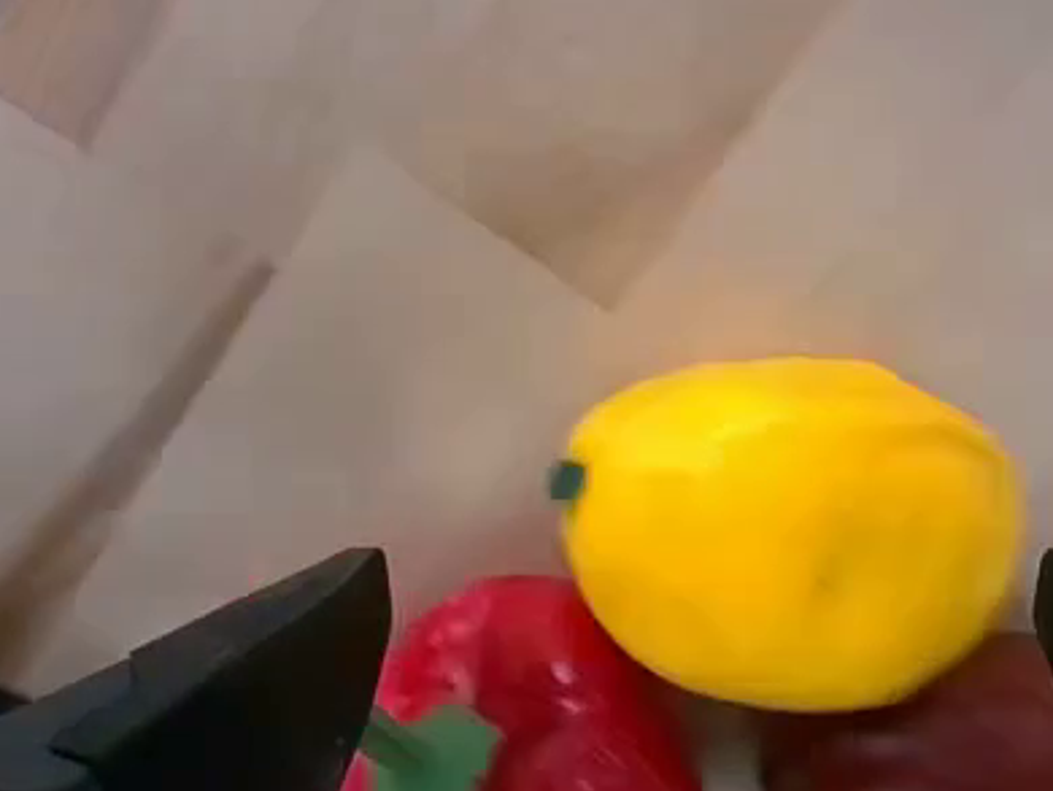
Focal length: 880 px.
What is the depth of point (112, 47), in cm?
11.4
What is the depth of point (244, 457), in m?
0.14
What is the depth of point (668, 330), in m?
0.14
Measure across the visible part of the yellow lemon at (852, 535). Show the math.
Physical span ≈ 6.4 cm
Edge pixels: (565, 535), (1019, 535)
Apparent span = 1019 − 565 = 454 px
